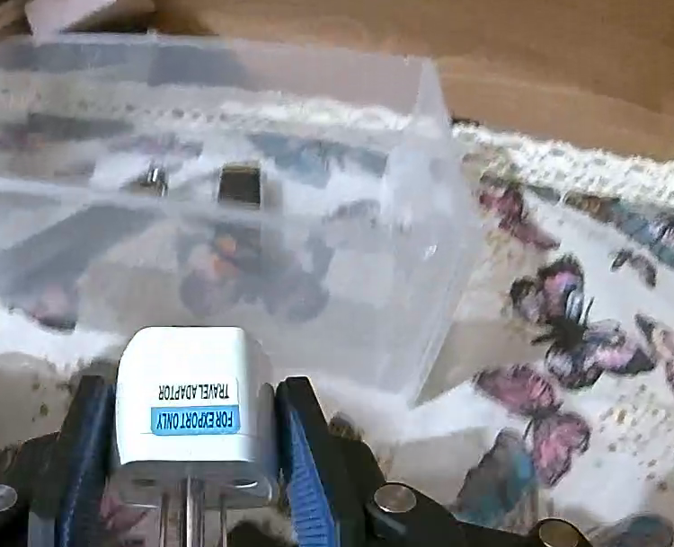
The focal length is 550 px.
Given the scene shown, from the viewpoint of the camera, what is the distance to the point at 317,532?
0.264 ft

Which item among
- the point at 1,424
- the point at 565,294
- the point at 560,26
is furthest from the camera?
the point at 560,26

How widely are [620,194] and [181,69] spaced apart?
0.291 meters

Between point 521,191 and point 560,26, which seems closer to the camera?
point 521,191

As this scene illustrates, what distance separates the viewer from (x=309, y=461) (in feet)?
0.300

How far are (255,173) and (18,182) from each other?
0.144 meters

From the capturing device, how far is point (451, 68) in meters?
0.397

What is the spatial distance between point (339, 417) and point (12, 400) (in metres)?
0.123

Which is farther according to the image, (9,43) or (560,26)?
(560,26)

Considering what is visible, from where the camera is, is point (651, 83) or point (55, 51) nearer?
point (55, 51)

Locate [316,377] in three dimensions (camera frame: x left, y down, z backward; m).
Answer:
(0.007, 0.039, -0.209)

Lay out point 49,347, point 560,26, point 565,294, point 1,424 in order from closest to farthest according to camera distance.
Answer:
1. point 1,424
2. point 49,347
3. point 565,294
4. point 560,26

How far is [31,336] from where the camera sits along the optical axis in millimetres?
202

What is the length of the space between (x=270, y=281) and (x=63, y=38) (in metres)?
0.217

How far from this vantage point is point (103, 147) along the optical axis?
318mm

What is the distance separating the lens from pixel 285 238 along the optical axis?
16.7 centimetres

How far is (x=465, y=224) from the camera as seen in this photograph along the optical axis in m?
0.170

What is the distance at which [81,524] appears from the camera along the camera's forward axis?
7.5 centimetres

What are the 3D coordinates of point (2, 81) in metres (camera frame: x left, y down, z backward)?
(0.203, -0.122, -0.284)

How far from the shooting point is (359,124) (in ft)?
1.165

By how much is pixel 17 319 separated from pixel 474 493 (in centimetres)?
19.5

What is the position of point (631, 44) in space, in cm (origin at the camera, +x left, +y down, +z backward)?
(-23.7, -16.6, -35.8)

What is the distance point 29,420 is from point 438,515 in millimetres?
159
